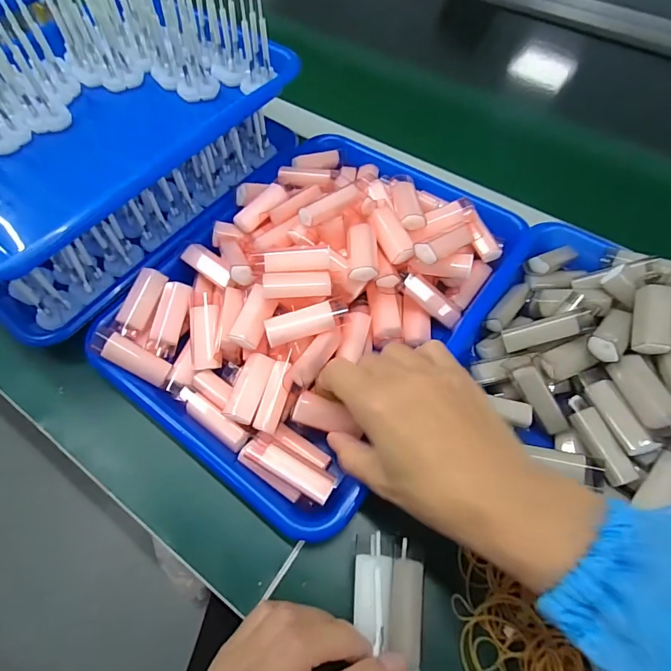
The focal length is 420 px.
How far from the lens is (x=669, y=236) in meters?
1.45

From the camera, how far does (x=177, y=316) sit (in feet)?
1.09

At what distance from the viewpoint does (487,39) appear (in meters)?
1.41

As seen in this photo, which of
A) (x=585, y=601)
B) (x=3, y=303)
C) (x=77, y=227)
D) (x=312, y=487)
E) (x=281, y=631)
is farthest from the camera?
(x=3, y=303)

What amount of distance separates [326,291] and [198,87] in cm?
23.6

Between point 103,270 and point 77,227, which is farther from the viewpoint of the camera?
point 103,270

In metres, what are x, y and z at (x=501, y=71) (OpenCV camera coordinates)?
(0.590, -0.950, 1.534)

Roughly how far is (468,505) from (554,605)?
0.157ft

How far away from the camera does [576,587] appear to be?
0.17 metres

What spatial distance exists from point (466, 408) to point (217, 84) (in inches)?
14.26

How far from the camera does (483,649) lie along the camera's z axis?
0.27 meters

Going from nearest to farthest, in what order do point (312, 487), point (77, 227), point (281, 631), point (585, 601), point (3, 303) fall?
point (585, 601) → point (281, 631) → point (312, 487) → point (77, 227) → point (3, 303)

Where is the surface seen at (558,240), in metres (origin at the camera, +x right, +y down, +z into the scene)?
(0.198, -0.085, 0.387)

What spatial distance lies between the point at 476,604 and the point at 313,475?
12.8cm

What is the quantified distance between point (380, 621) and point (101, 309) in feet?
0.98

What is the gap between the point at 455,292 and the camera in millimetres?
359

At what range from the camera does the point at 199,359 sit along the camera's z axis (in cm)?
32.2

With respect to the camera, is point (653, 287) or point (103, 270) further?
point (103, 270)

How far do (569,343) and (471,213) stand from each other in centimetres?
13.6

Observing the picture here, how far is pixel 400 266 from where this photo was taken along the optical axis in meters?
0.35

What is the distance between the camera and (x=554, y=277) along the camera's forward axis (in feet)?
1.25

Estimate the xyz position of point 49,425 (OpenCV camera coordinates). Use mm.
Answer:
(-221, 69, 315)

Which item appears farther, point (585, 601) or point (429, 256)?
point (429, 256)
